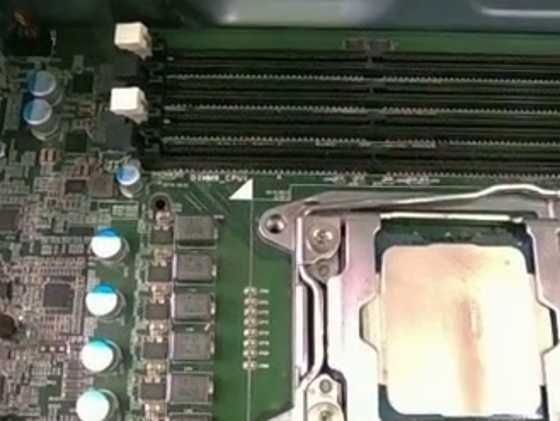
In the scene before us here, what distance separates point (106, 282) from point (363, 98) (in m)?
0.088

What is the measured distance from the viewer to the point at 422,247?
0.179m

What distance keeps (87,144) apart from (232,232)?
0.162ft

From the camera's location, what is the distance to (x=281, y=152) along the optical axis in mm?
191

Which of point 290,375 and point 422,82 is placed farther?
point 422,82

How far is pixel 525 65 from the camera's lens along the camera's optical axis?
0.659ft

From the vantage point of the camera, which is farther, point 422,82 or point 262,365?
point 422,82

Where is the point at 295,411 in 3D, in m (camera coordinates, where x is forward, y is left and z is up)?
(0.170, -0.004, -0.050)

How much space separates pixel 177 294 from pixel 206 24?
8.4cm

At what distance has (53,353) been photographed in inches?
6.89

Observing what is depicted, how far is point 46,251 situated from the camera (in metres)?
0.183

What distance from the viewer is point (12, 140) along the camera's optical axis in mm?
191

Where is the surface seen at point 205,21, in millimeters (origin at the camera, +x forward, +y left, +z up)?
(204, 23, 58)

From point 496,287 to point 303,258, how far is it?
50 millimetres

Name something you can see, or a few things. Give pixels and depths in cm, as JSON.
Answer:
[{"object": "cpu", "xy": [457, 317], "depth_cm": 17.4}]

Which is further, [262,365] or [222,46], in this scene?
[222,46]

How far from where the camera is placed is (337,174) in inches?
7.57

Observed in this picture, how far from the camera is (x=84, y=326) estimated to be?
0.580 feet
